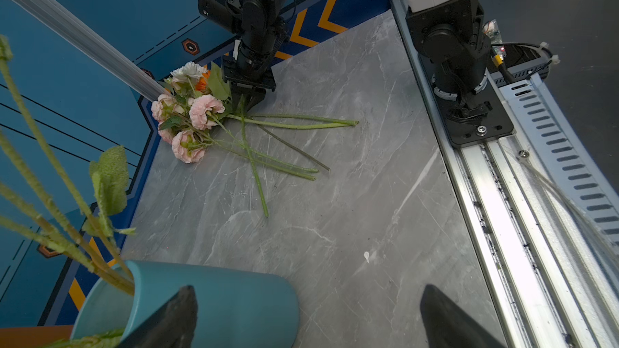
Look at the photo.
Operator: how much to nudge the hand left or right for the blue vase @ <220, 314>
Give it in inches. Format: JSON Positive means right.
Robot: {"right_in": -3.0}
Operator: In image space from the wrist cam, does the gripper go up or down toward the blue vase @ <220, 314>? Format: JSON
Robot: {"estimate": "down"}
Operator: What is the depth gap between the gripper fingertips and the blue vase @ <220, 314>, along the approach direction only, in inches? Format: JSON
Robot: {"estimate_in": 2.6}
